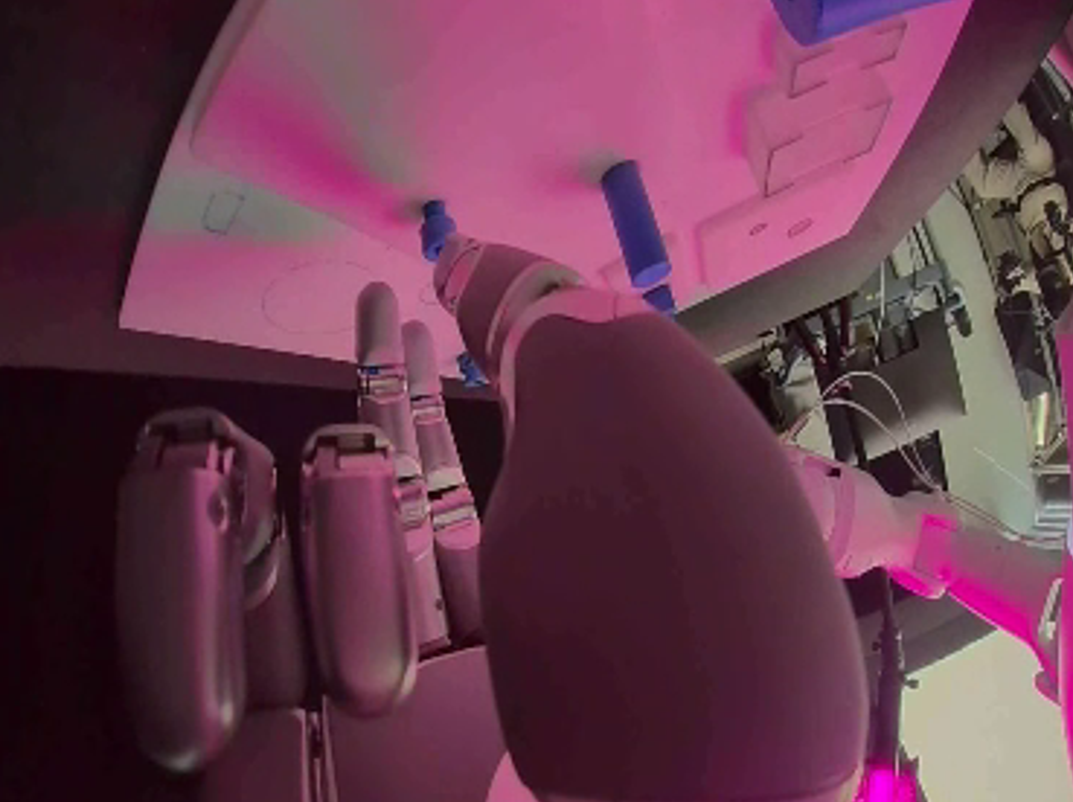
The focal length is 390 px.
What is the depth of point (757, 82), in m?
0.12
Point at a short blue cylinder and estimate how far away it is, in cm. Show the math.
Pixel: (646, 257)
Opposite edges: (616, 167), (654, 283)
Span in pixels = sqrt((654 - 616)^2 + (283 - 167)^2) = 122 px
True span ≈ 4.0 cm
Distance from the camera = focal length * true span / span in pixels = 390 * 4.0 / 122 = 12.8 cm
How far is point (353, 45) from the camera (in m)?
0.08
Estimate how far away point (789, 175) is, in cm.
14.9
